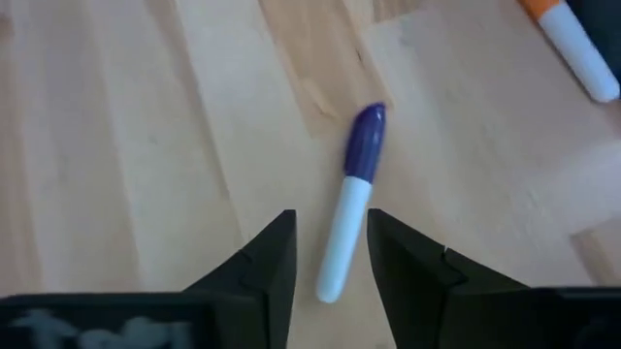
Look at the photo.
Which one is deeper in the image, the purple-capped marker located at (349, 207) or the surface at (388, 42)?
the surface at (388, 42)
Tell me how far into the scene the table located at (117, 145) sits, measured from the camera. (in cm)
roughly 15.3 centimeters
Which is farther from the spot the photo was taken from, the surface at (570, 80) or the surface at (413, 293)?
the surface at (570, 80)
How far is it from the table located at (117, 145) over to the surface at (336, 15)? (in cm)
roughly 12.9 centimeters
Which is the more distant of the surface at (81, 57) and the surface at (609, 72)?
the surface at (81, 57)
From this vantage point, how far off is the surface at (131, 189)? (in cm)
roughly 14.7 centimeters
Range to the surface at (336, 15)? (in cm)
roughly 16.6 centimeters
